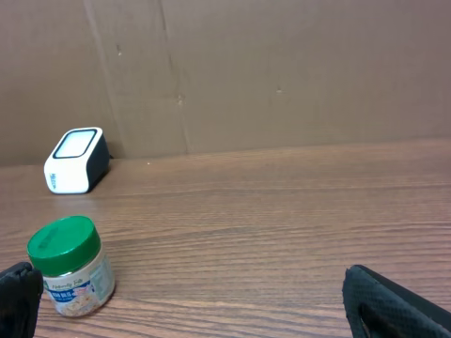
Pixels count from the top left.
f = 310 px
what's the side-to-side gap from the fingers to the jar at column 66, row 253
Give it in cm. Roughly is fine. 12 to the left
Determine the axial distance between the fingertips and the jar at column 66, row 253. Give it in cm. Roughly is fine. Just the number. 15
